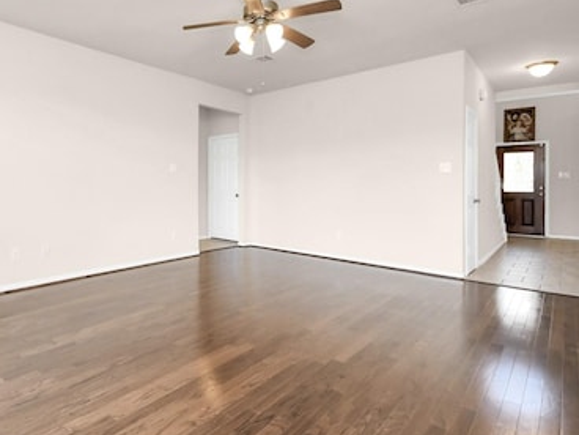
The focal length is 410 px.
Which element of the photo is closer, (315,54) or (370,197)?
(315,54)

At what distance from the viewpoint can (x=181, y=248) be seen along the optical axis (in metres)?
5.71

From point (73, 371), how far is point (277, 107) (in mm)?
5228

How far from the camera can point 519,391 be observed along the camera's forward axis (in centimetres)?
252

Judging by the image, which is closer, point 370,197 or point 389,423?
point 389,423

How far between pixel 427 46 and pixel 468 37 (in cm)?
40

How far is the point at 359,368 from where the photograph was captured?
2.65m

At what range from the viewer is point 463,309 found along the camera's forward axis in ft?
13.1

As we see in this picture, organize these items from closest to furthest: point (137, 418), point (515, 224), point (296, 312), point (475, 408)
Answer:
point (137, 418) → point (475, 408) → point (296, 312) → point (515, 224)

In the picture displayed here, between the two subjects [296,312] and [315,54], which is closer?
[296,312]

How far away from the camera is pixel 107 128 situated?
4.54m

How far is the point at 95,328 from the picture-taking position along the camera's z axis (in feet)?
9.66

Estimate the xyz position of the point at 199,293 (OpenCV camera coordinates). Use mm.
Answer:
(-919, 740, 3999)

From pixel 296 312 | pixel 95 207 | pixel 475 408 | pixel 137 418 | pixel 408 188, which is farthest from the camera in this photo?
pixel 408 188

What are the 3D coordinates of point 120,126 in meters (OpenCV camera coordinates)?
(-2.10, -1.12, 4.70)

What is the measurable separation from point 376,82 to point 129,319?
14.2 feet

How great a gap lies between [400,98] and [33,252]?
4746 millimetres

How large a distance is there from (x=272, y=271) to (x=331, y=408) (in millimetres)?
2992

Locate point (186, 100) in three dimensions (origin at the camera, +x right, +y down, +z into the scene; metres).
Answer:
(-1.51, -1.71, 5.64)

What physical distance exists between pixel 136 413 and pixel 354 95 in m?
5.00

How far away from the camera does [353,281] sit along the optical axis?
4817mm

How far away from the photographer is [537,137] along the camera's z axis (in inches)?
345

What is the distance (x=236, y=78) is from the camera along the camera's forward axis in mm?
5769
